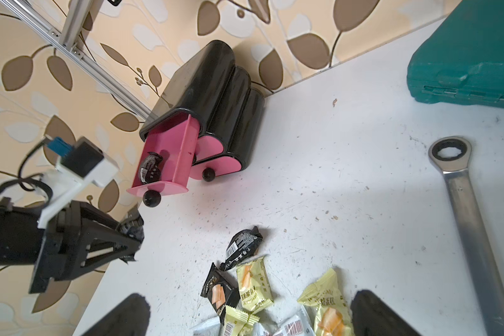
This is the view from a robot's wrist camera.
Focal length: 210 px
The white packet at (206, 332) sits 10.6 inches from the gripper's fingertips.
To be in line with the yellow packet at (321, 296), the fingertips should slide 3.2 inches to the right.
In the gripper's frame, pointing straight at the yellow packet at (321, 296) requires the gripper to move down.
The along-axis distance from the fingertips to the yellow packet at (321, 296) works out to 3.6 inches.
